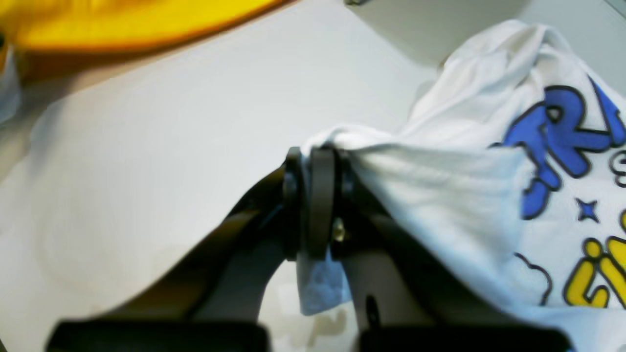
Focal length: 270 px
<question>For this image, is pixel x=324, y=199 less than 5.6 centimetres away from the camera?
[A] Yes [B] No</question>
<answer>[B]</answer>
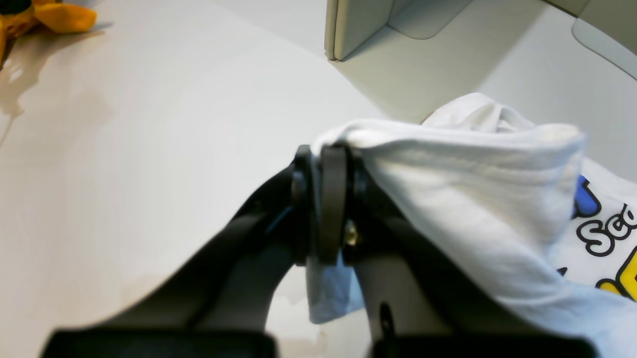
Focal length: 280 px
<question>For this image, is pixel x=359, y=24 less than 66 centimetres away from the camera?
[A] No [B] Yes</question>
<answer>[B]</answer>
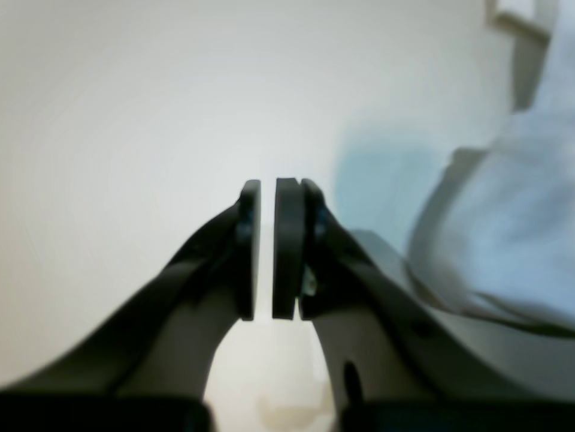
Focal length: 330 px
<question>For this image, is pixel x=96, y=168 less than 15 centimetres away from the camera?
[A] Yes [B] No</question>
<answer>[B]</answer>
